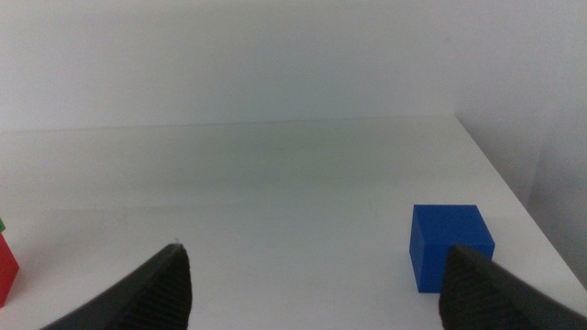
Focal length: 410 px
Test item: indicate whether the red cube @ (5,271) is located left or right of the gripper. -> left
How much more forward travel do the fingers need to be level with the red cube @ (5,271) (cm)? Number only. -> 20.0
